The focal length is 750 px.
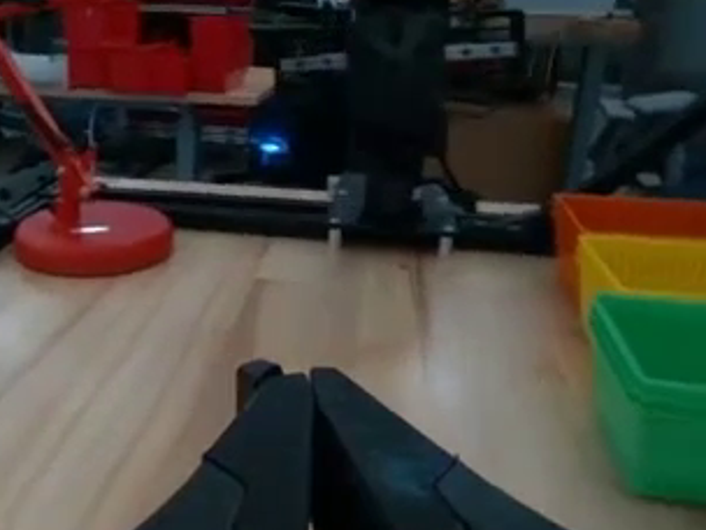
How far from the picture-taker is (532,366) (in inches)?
21.48

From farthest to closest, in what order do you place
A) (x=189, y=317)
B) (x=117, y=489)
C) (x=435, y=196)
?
1. (x=435, y=196)
2. (x=189, y=317)
3. (x=117, y=489)

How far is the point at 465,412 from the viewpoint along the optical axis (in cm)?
47.8

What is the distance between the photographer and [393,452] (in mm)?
79

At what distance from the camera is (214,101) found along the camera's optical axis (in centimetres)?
218.3

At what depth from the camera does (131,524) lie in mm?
350

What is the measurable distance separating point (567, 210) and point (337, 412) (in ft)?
1.959

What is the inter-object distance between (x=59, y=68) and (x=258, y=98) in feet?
2.338

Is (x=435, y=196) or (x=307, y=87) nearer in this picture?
(x=307, y=87)

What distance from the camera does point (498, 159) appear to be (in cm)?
263.4

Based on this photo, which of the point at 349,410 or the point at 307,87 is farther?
the point at 307,87

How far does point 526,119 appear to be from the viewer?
2.599m

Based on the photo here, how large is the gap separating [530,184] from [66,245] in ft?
7.191

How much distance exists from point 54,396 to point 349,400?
40.5 cm

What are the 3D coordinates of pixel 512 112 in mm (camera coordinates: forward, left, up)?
(2600, -517, 504)

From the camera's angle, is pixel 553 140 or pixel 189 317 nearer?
pixel 189 317

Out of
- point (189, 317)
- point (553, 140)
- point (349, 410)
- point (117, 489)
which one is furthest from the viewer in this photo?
point (553, 140)

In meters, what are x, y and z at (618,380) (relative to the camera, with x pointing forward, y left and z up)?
(0.418, -0.139, -0.061)

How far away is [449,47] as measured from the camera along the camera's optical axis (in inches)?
22.39

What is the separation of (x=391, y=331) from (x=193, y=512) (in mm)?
520

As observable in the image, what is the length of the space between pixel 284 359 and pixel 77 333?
0.154 metres

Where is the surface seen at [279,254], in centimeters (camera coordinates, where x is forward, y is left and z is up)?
(73.1, 7.3, 1.0)

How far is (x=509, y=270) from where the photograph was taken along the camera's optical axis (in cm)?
73.4
